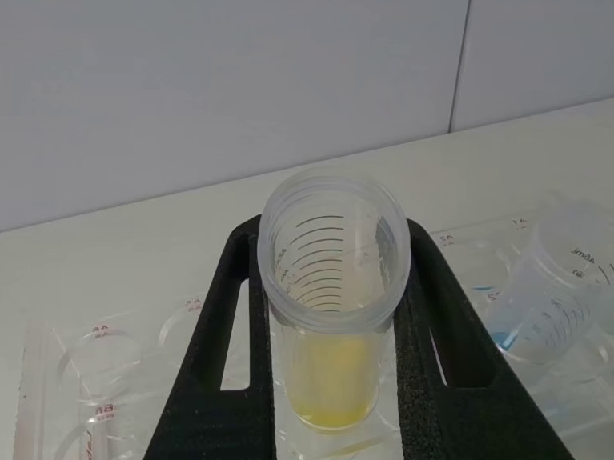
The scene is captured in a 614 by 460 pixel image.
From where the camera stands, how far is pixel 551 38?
40.7 centimetres

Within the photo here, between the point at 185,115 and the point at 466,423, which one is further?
the point at 185,115

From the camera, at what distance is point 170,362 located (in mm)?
283

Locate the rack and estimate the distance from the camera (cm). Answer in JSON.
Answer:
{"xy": [95, 411], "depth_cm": 26.1}

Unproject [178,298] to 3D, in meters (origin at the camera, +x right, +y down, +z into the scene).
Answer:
(-0.081, 0.043, 0.320)

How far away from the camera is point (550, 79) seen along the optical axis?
430 mm

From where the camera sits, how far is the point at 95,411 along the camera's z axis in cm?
26.1

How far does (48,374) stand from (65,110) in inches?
6.44

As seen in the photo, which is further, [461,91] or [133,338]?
[461,91]

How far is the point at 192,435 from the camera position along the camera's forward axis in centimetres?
7.1

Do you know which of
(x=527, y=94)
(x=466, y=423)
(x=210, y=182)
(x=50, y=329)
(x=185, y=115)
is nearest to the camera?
(x=466, y=423)

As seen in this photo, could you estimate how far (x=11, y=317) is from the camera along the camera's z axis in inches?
12.29

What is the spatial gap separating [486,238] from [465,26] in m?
0.15

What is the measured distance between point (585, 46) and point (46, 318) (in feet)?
1.46

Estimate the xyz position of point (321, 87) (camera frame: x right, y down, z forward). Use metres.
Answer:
(0.010, -0.101, 0.372)

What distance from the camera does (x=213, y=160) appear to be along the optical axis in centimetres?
37.8

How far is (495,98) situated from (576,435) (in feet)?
0.89

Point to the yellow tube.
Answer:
[332,307]

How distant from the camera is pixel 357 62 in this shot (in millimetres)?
368
